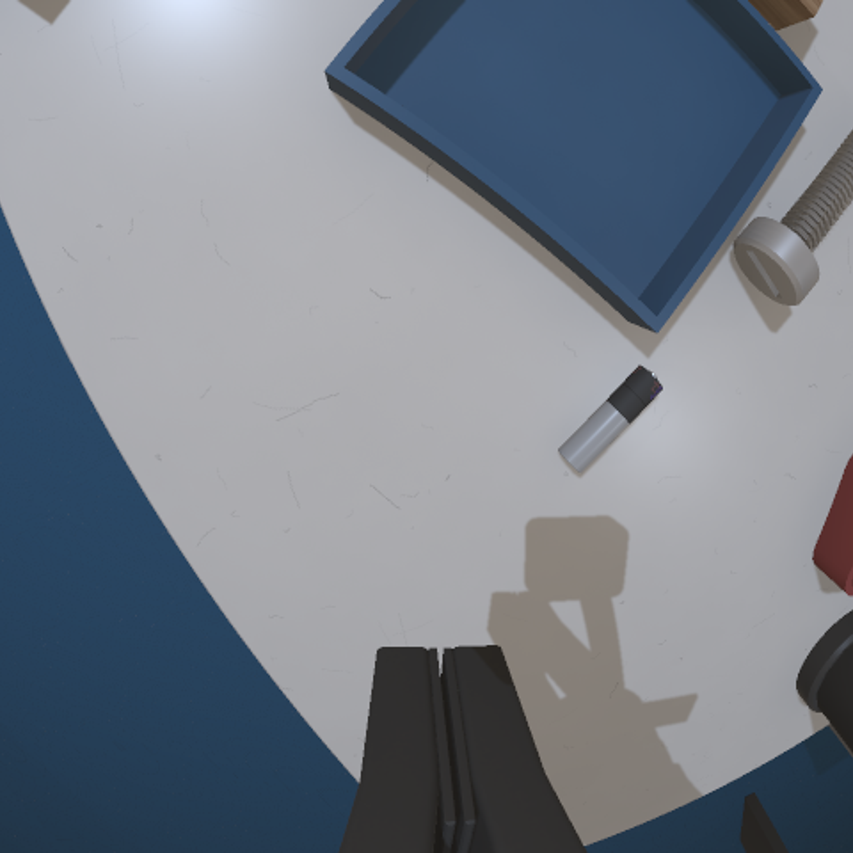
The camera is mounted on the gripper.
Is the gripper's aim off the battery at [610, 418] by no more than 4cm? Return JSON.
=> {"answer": false}
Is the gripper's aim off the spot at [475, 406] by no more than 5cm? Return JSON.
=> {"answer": true}
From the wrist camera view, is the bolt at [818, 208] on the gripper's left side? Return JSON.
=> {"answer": false}
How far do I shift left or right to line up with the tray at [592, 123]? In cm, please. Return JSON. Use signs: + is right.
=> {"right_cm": 6.9}
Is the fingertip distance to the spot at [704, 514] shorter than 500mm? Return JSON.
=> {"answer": true}
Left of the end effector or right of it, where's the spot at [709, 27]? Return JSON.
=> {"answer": "right"}
